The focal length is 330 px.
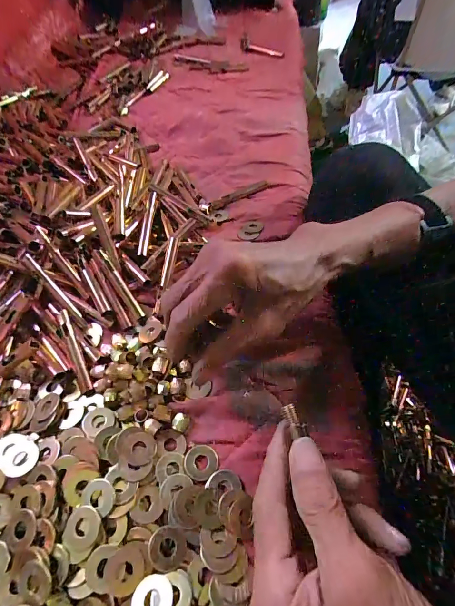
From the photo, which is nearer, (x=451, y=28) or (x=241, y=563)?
(x=241, y=563)

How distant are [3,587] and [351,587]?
21.3 centimetres

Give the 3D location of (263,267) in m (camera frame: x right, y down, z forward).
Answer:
(0.024, -0.024, 0.217)

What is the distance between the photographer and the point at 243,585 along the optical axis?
206 mm

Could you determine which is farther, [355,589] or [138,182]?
[138,182]

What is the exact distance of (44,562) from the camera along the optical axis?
0.686ft

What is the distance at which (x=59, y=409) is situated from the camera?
0.905ft

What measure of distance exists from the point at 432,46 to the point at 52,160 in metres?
1.119

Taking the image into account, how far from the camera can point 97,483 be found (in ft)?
0.761

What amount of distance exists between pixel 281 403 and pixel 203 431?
6.9 centimetres

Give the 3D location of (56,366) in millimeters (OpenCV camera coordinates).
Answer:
(-149, 56, 290)

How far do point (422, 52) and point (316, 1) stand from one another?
546 mm

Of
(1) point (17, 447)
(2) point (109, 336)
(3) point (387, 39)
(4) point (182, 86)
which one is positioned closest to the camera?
(1) point (17, 447)

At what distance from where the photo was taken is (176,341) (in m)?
0.232

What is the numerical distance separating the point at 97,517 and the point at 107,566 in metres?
0.029

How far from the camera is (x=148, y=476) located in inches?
9.45

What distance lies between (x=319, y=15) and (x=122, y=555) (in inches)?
68.68

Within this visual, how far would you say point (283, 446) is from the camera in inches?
7.83

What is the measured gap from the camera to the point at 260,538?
0.168 m

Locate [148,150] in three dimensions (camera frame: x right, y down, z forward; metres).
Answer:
(-0.120, -0.232, 0.505)

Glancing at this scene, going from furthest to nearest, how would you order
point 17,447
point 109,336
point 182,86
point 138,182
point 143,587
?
point 182,86 > point 138,182 > point 109,336 > point 17,447 > point 143,587

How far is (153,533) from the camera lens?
221 millimetres

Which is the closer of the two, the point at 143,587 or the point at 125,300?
the point at 143,587
